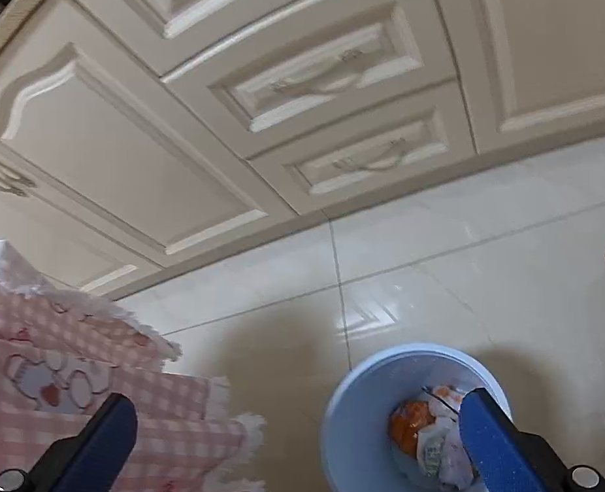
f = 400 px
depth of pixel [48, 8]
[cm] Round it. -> 40 cm
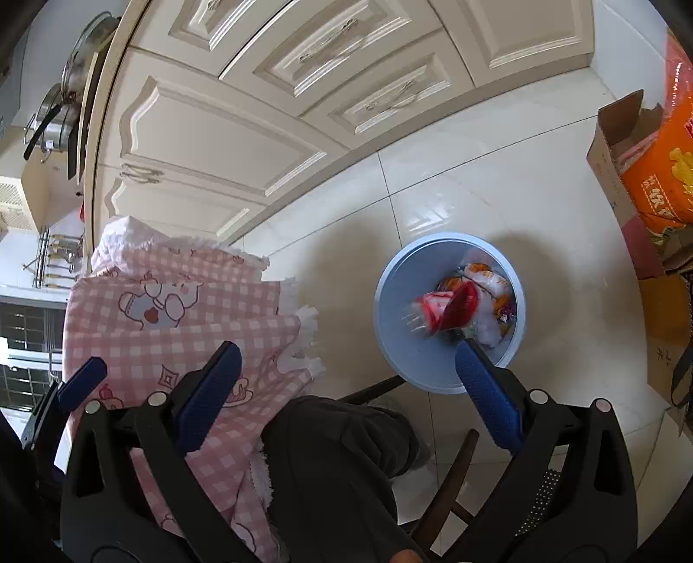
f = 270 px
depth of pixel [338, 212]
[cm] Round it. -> 88 cm
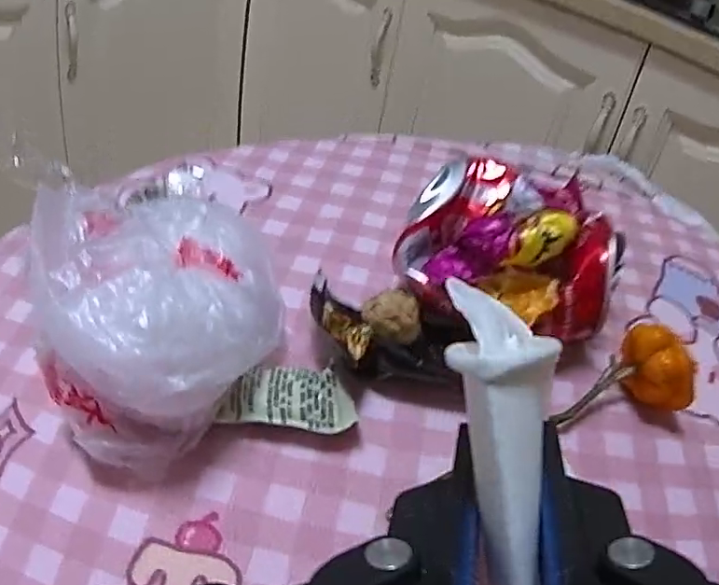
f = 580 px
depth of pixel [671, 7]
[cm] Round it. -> 66 cm
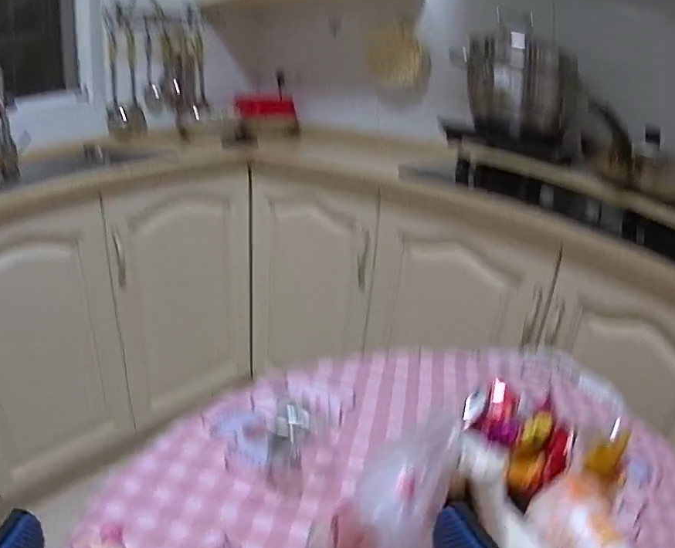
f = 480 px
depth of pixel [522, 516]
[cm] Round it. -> 27 cm
